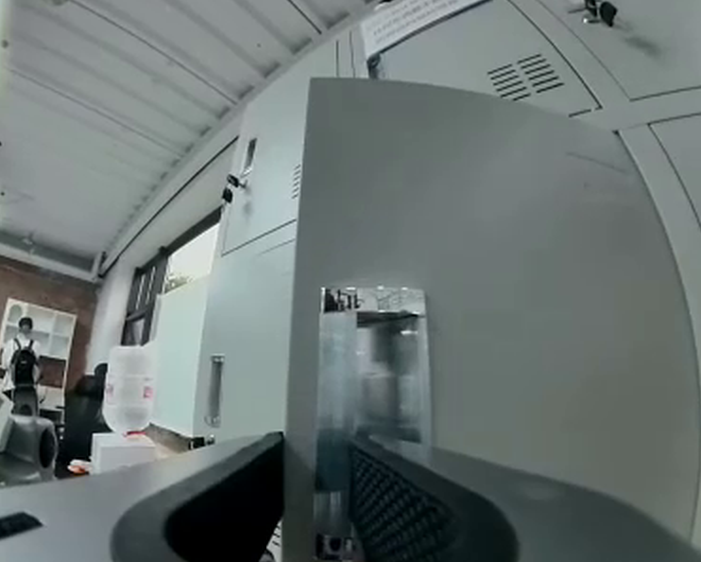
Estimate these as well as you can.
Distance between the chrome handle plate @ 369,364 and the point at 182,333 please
2.576m
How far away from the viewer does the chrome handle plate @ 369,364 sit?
0.115m
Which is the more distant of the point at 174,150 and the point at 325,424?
The point at 174,150
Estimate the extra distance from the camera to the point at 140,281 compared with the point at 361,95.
3.219m
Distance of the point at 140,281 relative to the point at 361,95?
4.343m
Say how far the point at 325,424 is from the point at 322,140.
0.135m
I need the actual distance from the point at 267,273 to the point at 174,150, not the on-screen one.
2.413m
